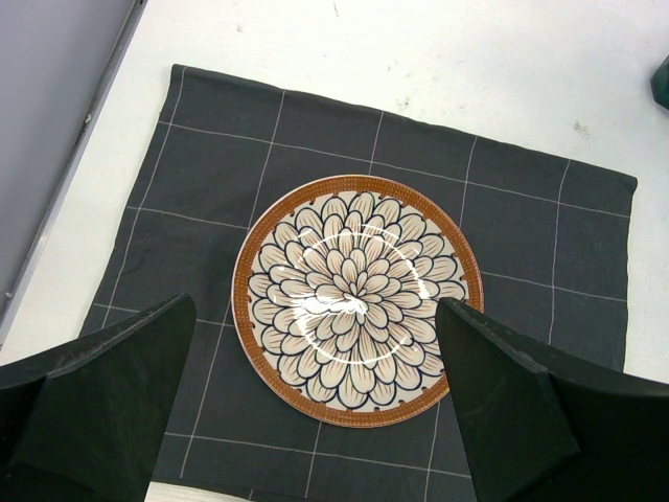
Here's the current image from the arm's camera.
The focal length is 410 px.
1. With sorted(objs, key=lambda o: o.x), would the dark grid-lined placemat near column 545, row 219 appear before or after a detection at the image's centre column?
after
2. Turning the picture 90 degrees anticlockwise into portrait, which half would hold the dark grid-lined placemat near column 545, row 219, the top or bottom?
top
